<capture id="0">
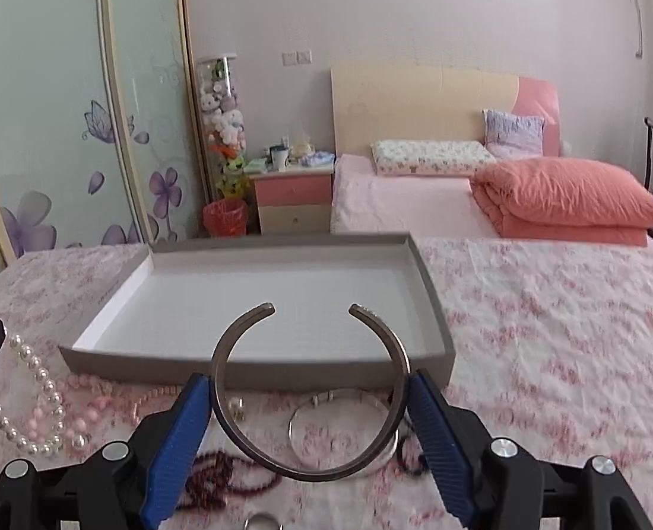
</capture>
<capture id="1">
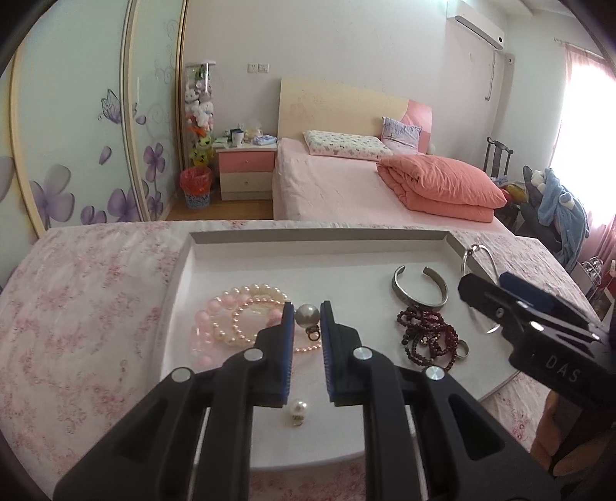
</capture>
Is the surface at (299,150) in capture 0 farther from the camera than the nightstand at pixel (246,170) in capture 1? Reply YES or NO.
YES
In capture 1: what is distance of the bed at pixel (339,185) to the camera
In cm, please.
121.5 cm
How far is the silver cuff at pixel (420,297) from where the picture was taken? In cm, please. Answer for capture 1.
22.9 cm
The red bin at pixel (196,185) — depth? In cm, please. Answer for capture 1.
160.8 cm
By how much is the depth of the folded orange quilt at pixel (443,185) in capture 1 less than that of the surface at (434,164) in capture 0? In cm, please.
75.1 cm
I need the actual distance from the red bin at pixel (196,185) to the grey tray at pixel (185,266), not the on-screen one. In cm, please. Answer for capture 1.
166.2 cm
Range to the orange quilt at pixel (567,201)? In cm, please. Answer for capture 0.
100.5 cm
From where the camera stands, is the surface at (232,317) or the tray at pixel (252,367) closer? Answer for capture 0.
the tray at pixel (252,367)
